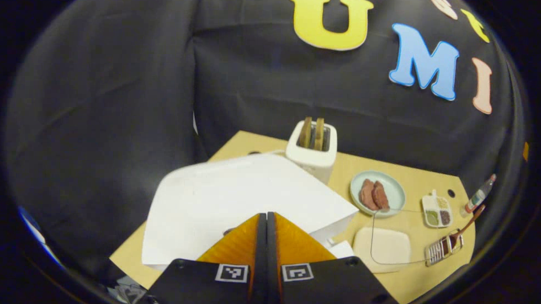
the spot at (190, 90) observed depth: 82 centimeters
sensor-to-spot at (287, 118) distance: 81 centimeters
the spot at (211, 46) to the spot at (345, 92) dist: 69 centimeters
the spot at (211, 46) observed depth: 69 centimeters
